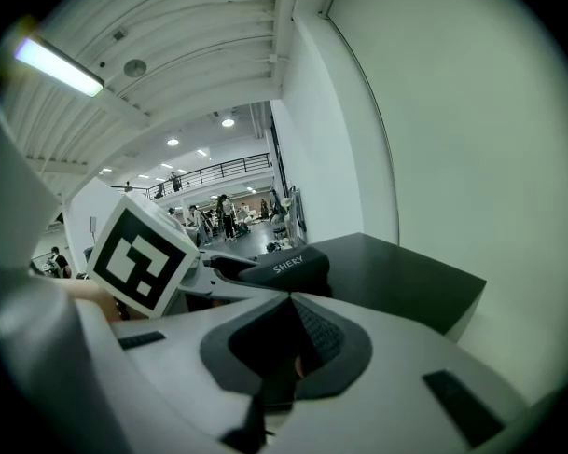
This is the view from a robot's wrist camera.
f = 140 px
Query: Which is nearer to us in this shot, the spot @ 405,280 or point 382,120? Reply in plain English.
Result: Looks like the spot @ 405,280.
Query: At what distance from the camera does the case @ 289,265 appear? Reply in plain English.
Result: The camera is 20.4 cm from the case @ 289,265.
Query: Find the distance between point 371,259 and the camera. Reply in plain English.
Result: 27.5 cm, roughly.
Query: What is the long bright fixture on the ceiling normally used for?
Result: Lighting the room
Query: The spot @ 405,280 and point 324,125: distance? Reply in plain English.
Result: approx 93.8 cm
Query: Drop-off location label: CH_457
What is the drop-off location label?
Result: CH_457
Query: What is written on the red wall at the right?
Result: The wall is white and has no writing.
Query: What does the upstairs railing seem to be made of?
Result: Metal
